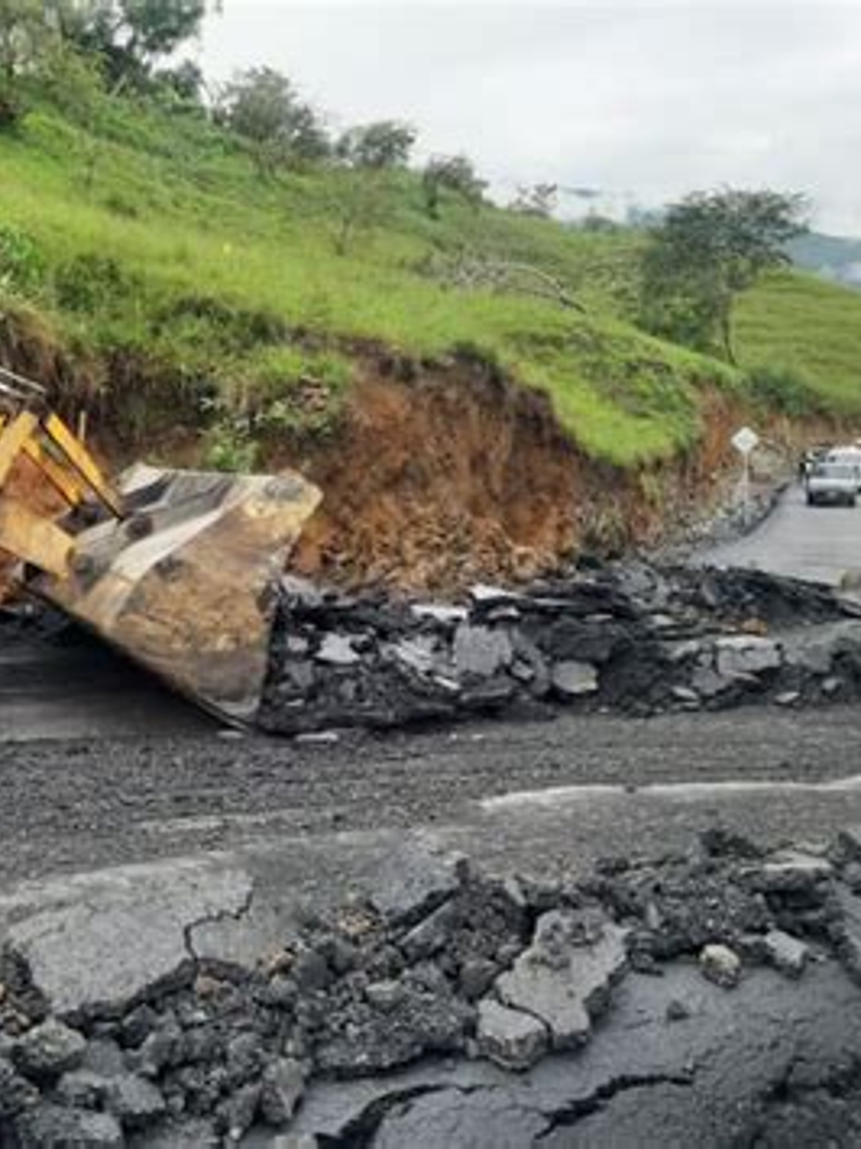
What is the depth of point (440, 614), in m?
8.023
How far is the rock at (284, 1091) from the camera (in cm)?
342.4
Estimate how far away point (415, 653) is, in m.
7.375
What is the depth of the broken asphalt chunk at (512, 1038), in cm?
372.9
